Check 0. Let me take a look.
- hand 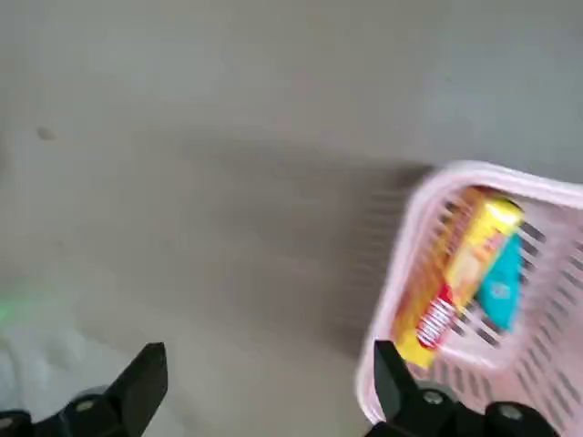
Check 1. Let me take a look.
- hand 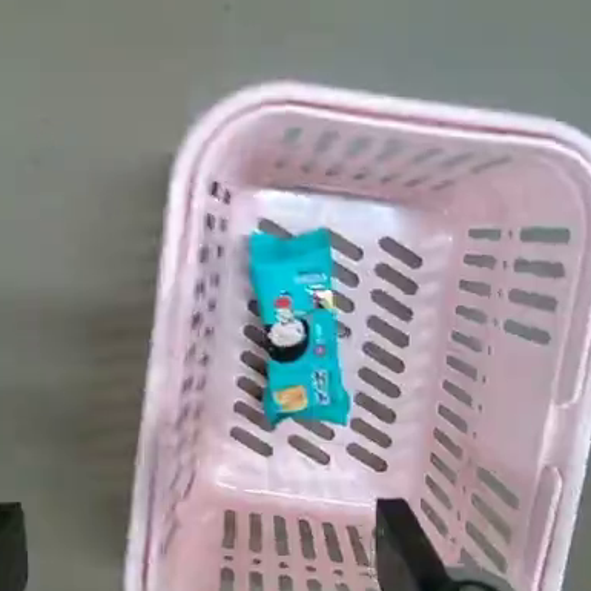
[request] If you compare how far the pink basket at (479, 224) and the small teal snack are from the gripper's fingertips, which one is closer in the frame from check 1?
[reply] The small teal snack.
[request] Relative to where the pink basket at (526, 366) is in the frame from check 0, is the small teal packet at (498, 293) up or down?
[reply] Up.
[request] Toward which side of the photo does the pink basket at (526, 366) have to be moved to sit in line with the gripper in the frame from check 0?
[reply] Left.
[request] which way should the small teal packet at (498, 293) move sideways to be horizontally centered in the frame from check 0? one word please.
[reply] Left.
